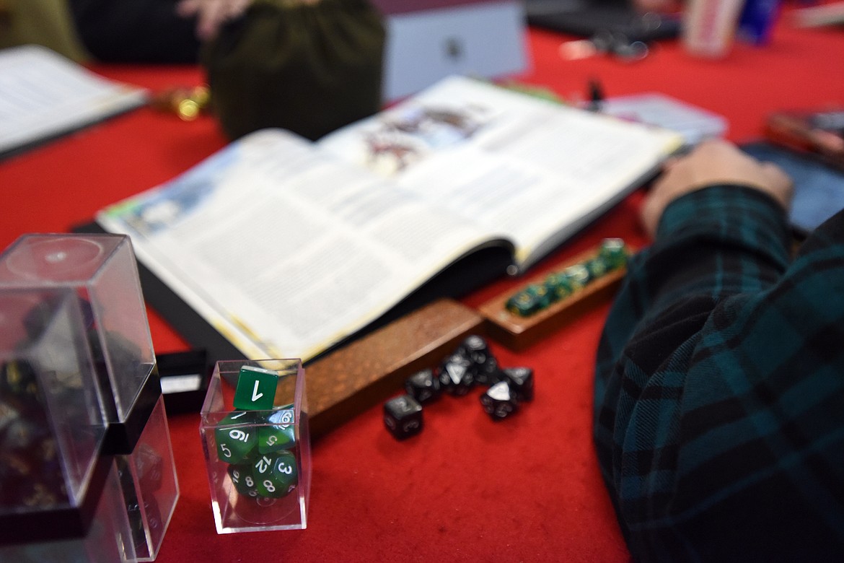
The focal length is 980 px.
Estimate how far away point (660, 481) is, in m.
0.443
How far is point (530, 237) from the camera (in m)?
0.653
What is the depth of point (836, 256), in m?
0.403
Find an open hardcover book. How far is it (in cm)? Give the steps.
Position in the image: (379, 212)
Endpoints: (147, 267), (679, 136)
Apparent size = √((679 - 147)² + (267 - 136)²) = 548 px
Actual size ≈ 38.0 cm
Depth = focal length · actual size / apparent size = 980 · 38.0 / 548 = 68.0 cm
